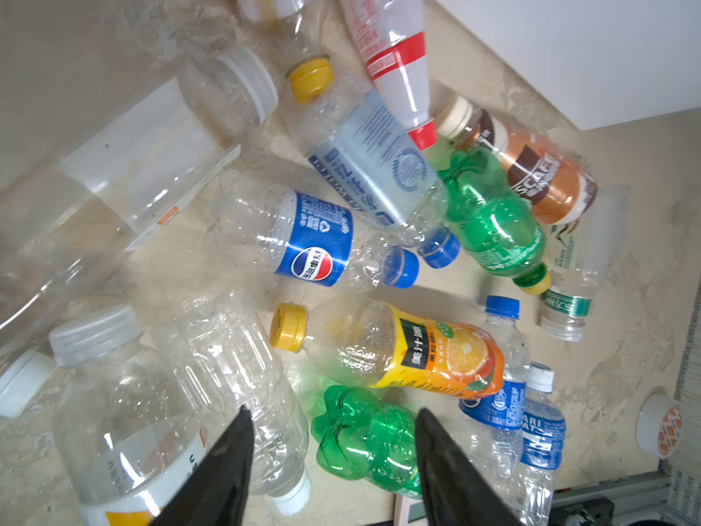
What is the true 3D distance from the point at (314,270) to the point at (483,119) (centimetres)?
19.7
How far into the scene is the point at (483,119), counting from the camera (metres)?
0.259
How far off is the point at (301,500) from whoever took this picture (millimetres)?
213
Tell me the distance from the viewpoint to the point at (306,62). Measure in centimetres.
18.4
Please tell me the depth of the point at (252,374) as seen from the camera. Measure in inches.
7.3
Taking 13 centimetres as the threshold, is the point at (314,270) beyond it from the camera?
Yes
